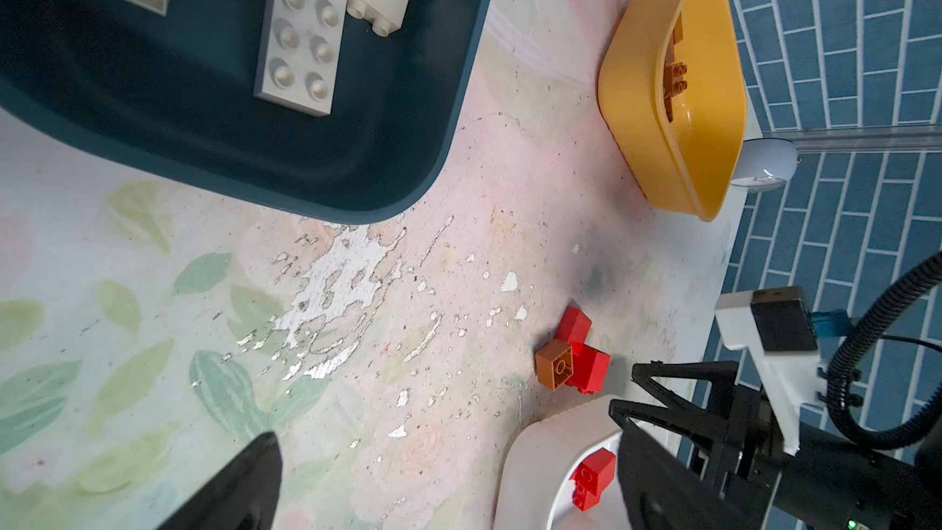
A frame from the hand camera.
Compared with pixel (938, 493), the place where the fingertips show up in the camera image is higher.
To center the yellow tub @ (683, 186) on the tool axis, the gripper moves 24.1 cm right and 4.5 cm down.
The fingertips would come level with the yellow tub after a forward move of 28.9 cm.
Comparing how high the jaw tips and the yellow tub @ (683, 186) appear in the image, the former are lower.
